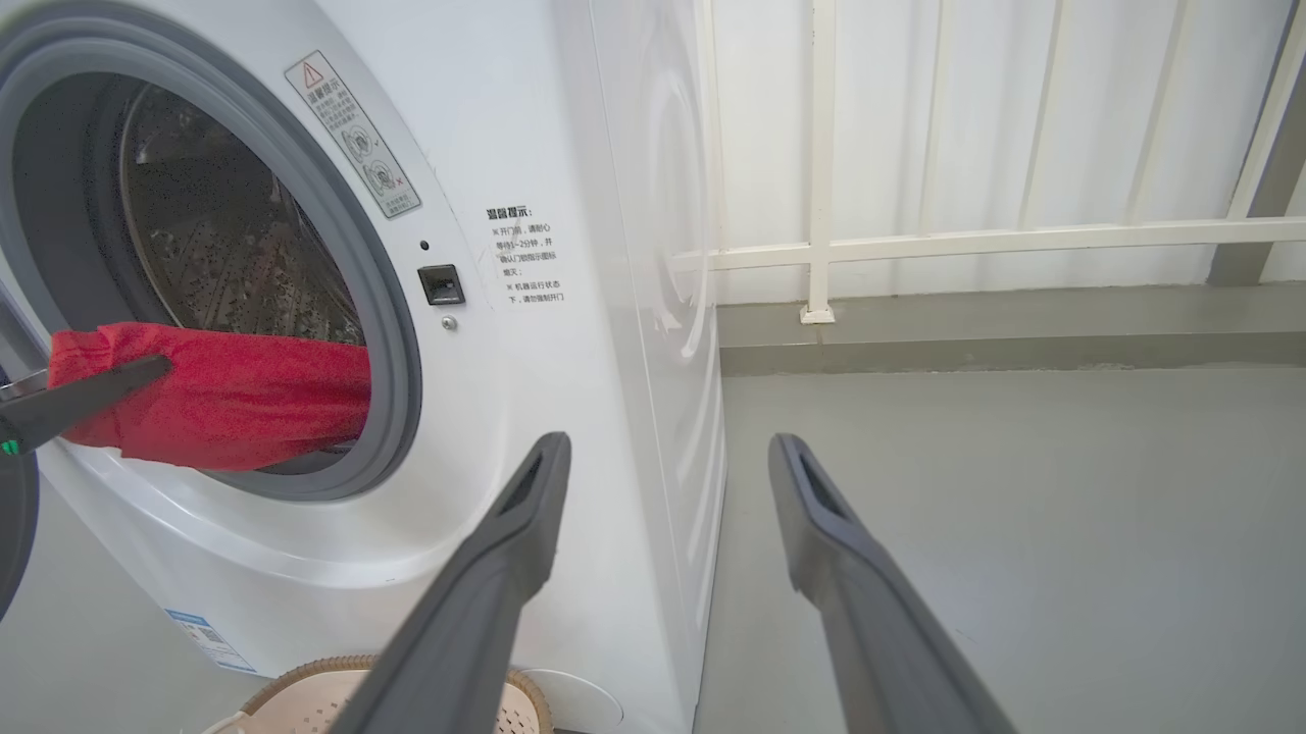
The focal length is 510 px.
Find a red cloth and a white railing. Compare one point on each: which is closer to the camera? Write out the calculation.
Red cloth: pixel (260, 399), depth ≈ 32.5 cm
White railing: pixel (1131, 232), depth ≈ 95.6 cm
Compare the depths: 32.5 < 95.6
Closer: red cloth
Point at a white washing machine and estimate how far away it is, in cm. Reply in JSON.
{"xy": [273, 154], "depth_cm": 25.3}
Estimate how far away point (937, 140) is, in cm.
95.2
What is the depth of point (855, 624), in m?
0.066
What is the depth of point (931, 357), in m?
1.005
